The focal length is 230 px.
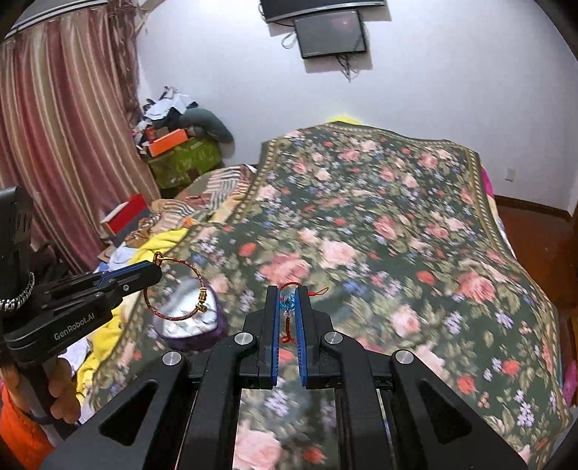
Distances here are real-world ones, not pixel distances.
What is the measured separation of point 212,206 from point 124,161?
1128 mm

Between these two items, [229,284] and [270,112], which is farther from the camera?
[270,112]

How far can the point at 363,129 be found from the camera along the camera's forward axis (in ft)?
2.360

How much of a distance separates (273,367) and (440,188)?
2.160 ft

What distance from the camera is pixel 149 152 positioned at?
4.510 feet

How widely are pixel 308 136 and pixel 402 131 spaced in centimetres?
87.5

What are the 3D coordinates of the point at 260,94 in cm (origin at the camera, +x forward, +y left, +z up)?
(135.2, 18.9, 96.1)

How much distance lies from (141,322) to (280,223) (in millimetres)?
302

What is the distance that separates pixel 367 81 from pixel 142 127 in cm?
168.3

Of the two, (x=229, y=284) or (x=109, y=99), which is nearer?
(x=229, y=284)

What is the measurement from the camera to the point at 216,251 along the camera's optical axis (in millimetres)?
376

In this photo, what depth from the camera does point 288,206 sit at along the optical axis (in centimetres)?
57.5

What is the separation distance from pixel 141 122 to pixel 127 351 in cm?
193.5

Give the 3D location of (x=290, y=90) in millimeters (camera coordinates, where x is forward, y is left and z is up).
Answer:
(1274, -18, 935)

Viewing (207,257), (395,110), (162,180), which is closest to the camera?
(207,257)

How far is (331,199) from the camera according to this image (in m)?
0.535

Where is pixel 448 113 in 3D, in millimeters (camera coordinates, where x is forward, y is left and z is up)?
(978, -963, 726)

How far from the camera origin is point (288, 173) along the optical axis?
0.634 meters

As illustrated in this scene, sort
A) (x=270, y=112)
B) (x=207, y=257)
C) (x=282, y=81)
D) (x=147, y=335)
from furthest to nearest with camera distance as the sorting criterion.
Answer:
1. (x=270, y=112)
2. (x=282, y=81)
3. (x=207, y=257)
4. (x=147, y=335)

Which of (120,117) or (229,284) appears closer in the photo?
(229,284)

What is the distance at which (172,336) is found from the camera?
0.225m

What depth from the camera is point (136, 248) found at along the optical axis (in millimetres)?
732

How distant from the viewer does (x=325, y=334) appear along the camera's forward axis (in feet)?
0.261
